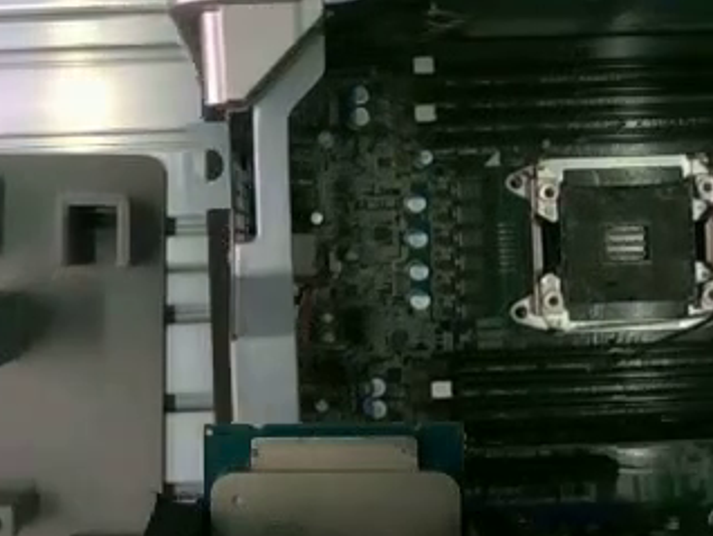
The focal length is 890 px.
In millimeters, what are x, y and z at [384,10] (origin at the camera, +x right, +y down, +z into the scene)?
(11, -99, 337)

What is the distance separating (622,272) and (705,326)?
4.3 centimetres

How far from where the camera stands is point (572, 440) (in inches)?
15.67

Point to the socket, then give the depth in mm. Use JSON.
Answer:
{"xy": [610, 238], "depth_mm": 395}

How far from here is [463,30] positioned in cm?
37.8

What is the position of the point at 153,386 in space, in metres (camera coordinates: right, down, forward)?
(-0.091, 0.053, 0.395)

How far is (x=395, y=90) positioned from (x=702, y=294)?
15.9cm

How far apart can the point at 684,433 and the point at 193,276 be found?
225 millimetres

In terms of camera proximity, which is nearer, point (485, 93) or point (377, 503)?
point (377, 503)

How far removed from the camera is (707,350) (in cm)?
40.2

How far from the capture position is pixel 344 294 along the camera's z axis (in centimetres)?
38.7

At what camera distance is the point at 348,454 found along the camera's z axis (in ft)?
0.517

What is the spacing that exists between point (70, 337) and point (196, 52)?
0.586ft

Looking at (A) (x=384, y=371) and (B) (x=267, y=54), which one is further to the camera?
(A) (x=384, y=371)

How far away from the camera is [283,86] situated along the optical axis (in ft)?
0.812

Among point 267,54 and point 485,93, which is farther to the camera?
point 485,93

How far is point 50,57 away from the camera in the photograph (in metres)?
0.389

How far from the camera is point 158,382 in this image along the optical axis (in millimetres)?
395
